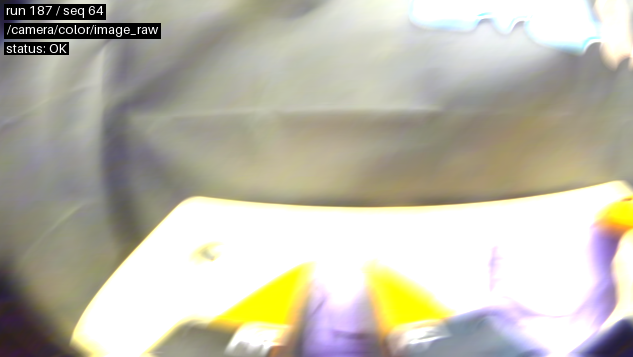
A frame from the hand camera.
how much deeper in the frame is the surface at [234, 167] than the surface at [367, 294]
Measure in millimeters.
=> 447 mm.
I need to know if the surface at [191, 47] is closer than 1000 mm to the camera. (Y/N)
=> Y.
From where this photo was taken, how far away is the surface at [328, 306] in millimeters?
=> 260 mm.
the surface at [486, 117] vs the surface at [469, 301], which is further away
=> The surface at [486, 117].
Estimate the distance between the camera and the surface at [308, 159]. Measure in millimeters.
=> 490 mm.
